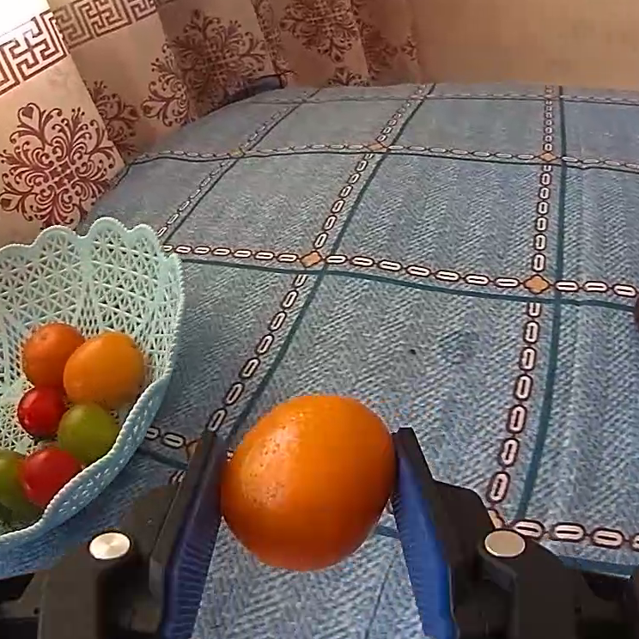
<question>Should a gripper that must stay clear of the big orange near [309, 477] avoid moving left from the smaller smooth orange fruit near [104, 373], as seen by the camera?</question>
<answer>No.</answer>
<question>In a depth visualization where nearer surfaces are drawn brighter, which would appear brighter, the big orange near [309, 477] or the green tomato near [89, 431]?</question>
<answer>The big orange.</answer>
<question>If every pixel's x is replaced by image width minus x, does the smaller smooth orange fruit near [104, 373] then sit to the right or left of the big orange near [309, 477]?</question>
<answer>Right.</answer>
